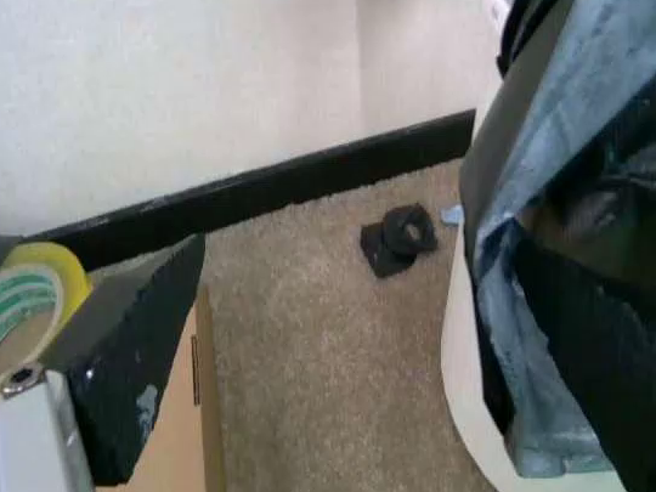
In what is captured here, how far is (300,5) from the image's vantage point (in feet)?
1.21

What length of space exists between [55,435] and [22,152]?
1.295 feet

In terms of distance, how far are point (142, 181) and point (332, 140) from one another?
8.27 inches

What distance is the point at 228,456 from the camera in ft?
1.13

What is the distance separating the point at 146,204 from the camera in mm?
430

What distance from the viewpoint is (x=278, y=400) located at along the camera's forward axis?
1.210ft

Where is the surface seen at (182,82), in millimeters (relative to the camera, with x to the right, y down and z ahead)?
(-137, -116, 374)

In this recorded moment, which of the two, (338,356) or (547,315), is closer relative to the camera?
(547,315)

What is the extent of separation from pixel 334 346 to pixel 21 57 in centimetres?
33.1

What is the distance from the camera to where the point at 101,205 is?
16.47 inches

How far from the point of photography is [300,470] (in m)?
0.34

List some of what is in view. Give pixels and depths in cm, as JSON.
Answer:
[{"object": "tape roll", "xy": [1, 318], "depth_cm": 31.5}, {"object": "baseboard", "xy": [269, 186], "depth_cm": 46.1}]

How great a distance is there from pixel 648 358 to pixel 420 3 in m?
0.39

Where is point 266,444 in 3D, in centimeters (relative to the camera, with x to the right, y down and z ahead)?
(-5.4, 13.1, 34.8)

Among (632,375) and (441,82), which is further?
(441,82)

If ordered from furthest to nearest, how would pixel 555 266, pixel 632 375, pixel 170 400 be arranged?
pixel 170 400 > pixel 555 266 > pixel 632 375

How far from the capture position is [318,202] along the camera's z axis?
48.8 cm

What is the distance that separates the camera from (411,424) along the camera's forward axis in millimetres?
353
